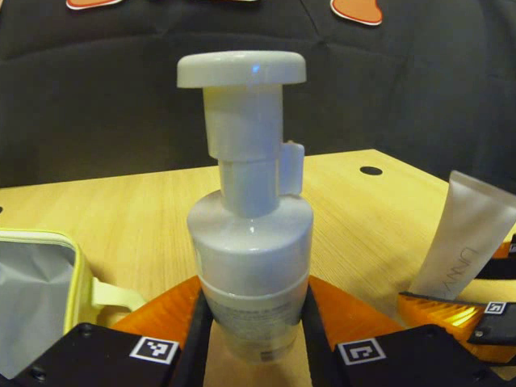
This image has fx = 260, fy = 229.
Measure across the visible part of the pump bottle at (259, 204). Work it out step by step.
Real span ≈ 4.7 cm
Opposite edges: (191, 208), (308, 202)
Span in the image = √((308 − 191)² + (208 − 202)²) = 117 px
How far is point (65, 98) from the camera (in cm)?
37.2
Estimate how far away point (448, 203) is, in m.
0.136
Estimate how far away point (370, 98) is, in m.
0.581
